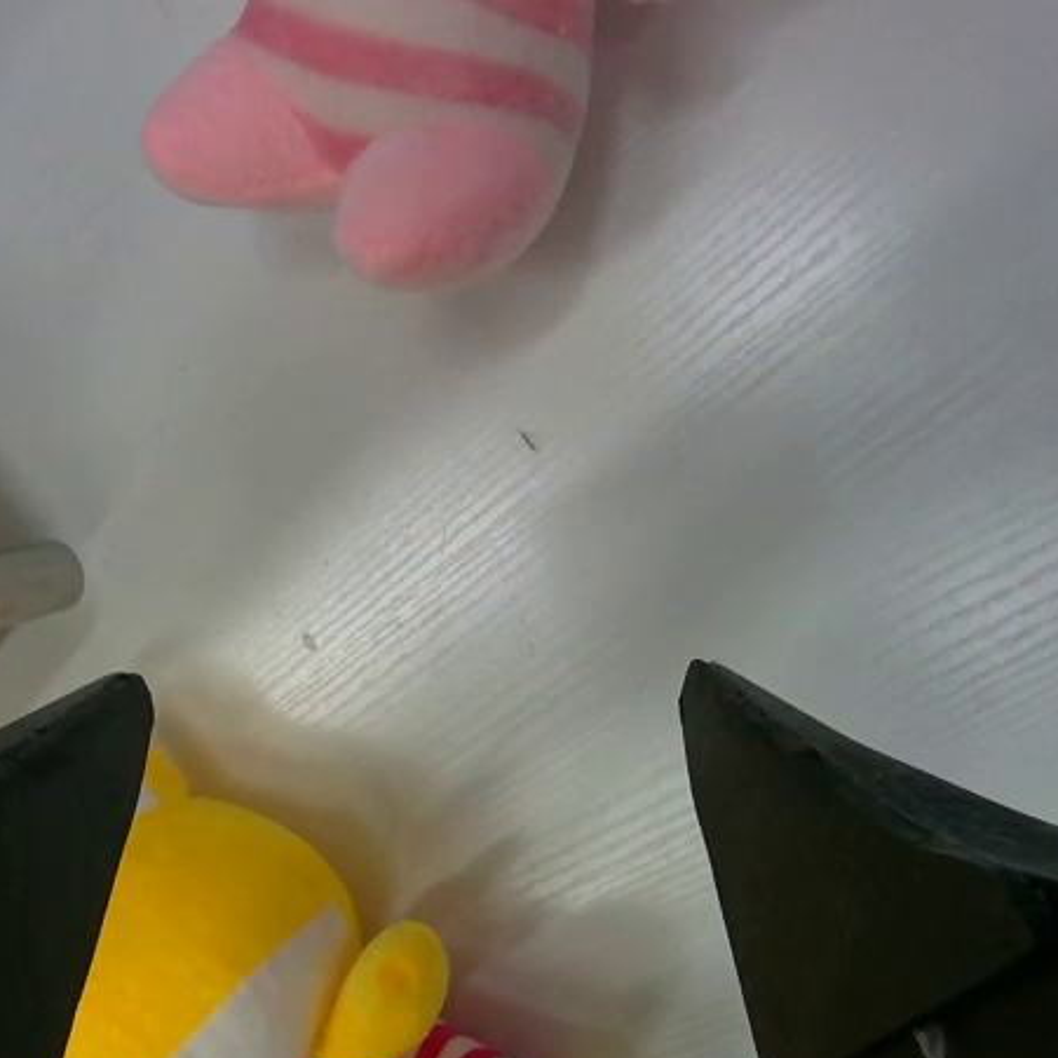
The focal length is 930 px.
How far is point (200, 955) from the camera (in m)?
0.229
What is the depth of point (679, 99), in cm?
22.8
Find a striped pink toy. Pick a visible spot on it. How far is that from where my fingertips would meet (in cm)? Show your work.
Where the fingertips would meet: pixel (412, 689), depth ≈ 14.9 cm
Striped pink toy: pixel (423, 116), depth ≈ 18.3 cm
Ahead = object depth - fingertip depth = 18.3 - 14.9 = 3.4 cm
Right of the fingertips ≈ 0.1 cm
Down from the fingertips ≈ -10.9 cm
Total distance = √(ahead² + right² + down²) = √(3.4² + 0.1² + (-10.9)²) = 11.4 cm
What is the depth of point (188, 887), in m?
0.239
